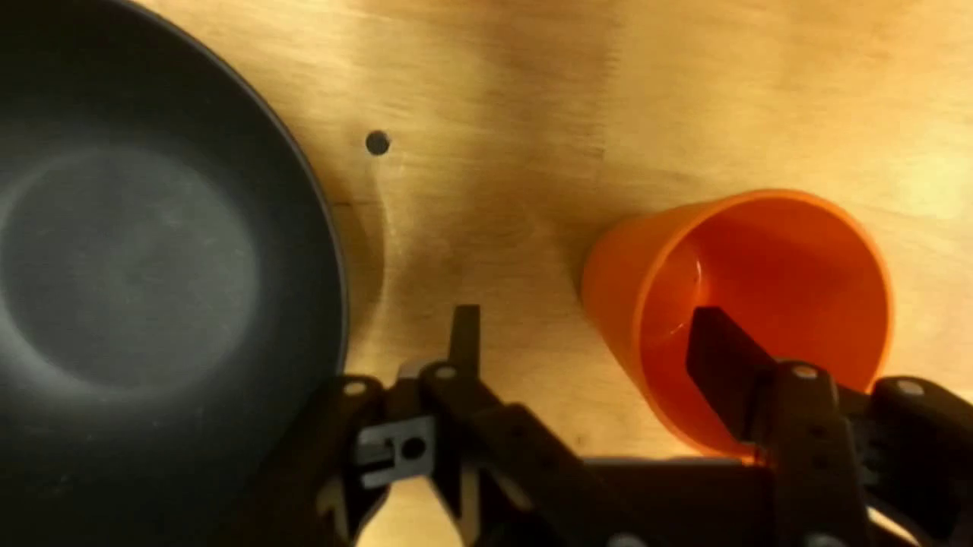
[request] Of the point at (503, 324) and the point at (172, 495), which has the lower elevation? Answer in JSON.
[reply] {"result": "point at (503, 324)"}
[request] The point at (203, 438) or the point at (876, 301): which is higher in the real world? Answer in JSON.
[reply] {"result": "point at (876, 301)"}
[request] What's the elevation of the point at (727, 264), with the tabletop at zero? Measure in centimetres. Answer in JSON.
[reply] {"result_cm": 1.6}
